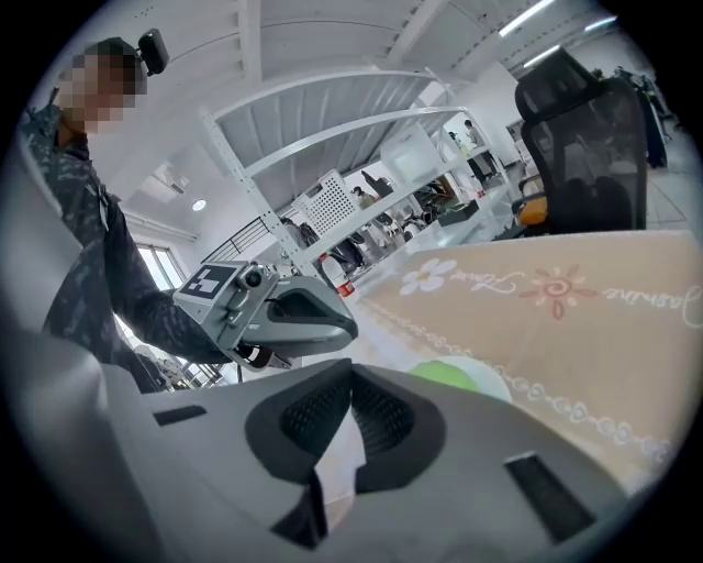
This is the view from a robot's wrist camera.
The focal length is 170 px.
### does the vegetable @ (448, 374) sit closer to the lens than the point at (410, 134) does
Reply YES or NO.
YES

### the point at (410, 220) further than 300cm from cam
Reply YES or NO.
NO

